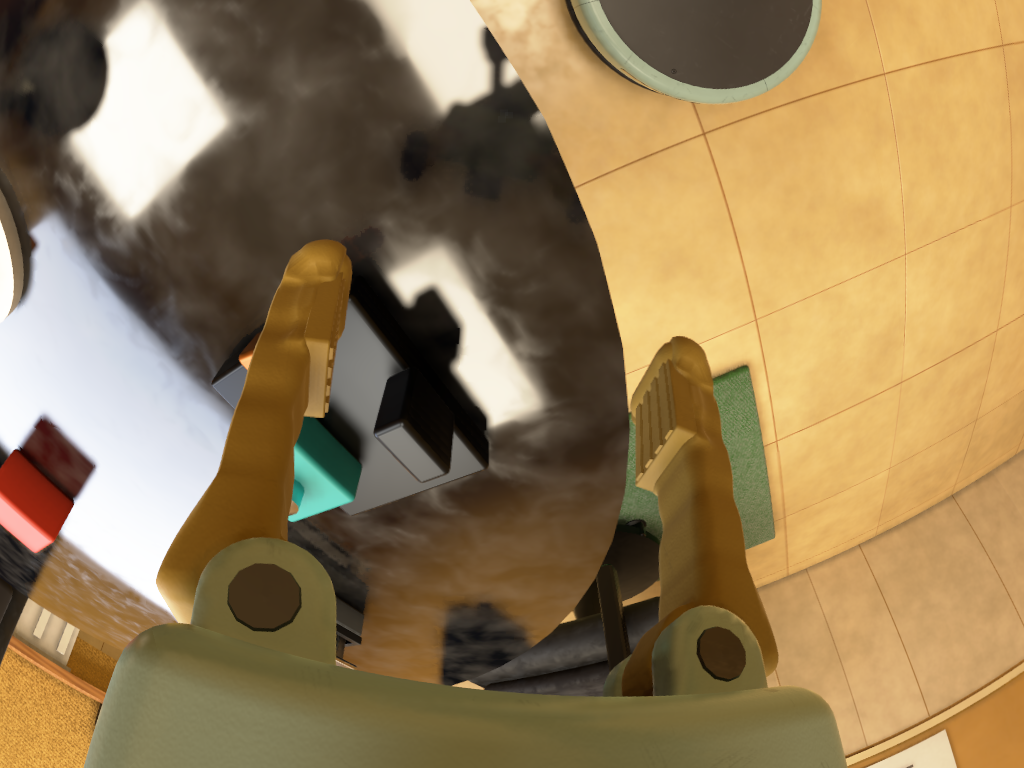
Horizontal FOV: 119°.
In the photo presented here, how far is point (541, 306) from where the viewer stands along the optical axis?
0.224 metres

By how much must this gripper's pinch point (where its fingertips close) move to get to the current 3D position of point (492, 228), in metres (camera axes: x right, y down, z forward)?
(-0.006, -0.051, 0.065)

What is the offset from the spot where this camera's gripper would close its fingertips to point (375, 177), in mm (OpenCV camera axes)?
(-53, -70, 49)

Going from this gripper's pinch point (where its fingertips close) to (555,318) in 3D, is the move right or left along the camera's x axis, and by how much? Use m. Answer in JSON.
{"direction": "right", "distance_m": 0.023}

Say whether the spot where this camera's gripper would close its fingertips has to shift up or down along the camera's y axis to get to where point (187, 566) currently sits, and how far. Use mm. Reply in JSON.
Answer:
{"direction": "down", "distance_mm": 38}

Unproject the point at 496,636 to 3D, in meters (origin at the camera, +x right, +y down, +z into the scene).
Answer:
(-0.016, 0.253, 0.452)

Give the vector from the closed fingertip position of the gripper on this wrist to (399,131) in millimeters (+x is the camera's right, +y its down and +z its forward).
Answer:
(-41, -84, 37)

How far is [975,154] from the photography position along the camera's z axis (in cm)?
80.3

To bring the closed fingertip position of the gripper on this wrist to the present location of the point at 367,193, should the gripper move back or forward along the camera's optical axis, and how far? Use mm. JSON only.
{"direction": "forward", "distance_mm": 53}

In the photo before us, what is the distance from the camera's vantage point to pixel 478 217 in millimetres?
197

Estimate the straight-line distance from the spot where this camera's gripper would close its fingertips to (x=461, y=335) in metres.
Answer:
0.101

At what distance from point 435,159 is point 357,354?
9.0 centimetres

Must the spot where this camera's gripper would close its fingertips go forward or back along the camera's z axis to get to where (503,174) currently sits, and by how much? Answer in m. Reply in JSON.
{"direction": "forward", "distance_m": 0.051}

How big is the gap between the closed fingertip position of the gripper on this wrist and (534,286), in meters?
0.089

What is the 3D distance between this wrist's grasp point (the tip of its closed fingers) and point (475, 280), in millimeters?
87

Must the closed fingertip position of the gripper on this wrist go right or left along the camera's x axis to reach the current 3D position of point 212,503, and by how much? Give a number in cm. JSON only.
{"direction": "left", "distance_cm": 4.0}

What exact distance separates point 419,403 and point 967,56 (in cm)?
148.6

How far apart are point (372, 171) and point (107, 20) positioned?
153mm

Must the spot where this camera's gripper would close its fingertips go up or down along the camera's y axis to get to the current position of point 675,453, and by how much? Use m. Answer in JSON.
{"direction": "down", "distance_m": 0.030}

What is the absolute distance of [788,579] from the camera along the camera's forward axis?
6.637ft
